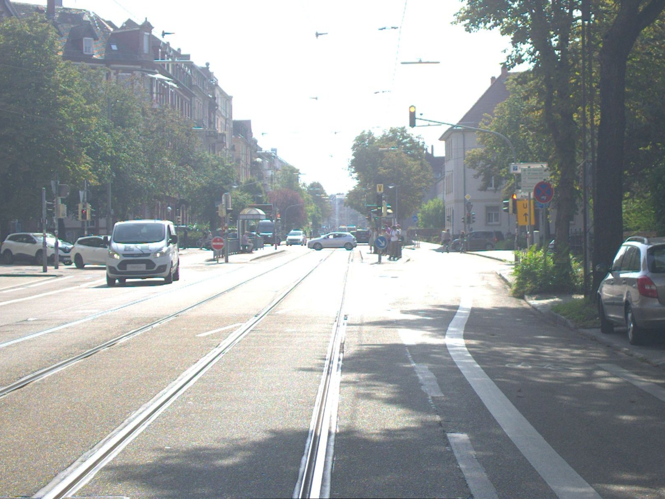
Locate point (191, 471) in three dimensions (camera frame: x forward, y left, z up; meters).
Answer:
(9.00, 0.89, -1.39)

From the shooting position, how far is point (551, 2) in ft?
109

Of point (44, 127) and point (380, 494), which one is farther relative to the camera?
point (44, 127)

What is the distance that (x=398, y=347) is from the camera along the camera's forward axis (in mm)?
18811

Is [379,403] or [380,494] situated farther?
[379,403]

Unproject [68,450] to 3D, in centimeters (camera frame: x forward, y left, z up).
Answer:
(993, 184, -139)

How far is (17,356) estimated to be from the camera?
17.4m

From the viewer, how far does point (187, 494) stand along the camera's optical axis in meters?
8.25

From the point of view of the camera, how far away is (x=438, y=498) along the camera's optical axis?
320 inches

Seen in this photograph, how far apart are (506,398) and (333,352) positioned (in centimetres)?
529

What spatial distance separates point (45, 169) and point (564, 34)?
49194 mm

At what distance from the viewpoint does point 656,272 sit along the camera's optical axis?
64.1 feet

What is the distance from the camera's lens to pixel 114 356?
17.3 meters

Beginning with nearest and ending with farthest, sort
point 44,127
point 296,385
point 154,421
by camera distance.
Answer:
point 154,421, point 296,385, point 44,127

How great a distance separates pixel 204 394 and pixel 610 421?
3.77 metres

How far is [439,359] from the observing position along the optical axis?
17088mm

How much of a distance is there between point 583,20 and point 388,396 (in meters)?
20.8

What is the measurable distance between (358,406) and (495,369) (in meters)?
3.79

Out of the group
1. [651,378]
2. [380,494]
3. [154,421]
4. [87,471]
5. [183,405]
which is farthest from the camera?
[651,378]

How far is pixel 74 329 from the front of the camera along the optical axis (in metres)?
22.2

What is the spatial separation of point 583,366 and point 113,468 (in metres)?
8.90

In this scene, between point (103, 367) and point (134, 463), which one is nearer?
point (134, 463)

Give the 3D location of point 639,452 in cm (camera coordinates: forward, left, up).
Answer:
(1029, -222, -146)
